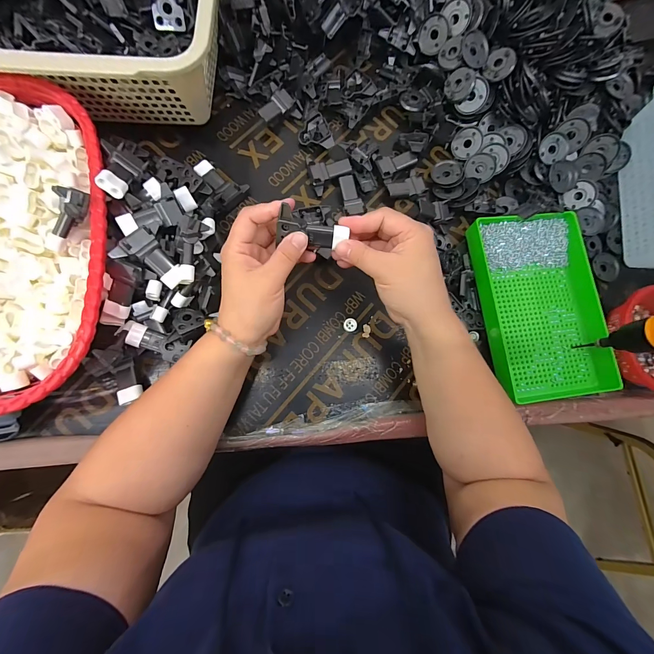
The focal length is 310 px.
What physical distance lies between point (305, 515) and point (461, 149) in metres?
0.524

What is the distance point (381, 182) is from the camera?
44.8cm

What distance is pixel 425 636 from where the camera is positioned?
0.186 m

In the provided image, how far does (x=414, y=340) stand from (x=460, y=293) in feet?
0.455

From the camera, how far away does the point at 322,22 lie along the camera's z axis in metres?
0.420

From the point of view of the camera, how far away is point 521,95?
16.45 inches

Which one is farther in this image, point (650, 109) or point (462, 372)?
point (650, 109)

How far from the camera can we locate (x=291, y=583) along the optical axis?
0.221 metres

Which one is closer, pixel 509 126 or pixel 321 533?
pixel 321 533

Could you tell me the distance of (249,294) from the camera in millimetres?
289

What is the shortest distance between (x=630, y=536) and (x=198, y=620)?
143.9cm

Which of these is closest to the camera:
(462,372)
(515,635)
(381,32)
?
(515,635)

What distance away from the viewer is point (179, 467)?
302 millimetres

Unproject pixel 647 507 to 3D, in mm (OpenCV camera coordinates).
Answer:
(830, 468, 800)

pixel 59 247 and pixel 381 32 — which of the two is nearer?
pixel 59 247

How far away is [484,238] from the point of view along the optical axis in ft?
1.386

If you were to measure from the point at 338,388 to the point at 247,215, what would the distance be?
0.230 meters

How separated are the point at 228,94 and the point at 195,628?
0.590 metres

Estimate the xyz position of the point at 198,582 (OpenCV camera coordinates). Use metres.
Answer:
(-0.096, 0.191, 0.232)

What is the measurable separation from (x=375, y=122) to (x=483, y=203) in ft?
0.663

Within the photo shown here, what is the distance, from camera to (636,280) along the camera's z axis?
481mm

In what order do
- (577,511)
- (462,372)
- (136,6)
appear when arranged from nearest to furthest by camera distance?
(462,372), (136,6), (577,511)

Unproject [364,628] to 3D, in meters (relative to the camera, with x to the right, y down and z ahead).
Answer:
(0.024, 0.189, 0.194)
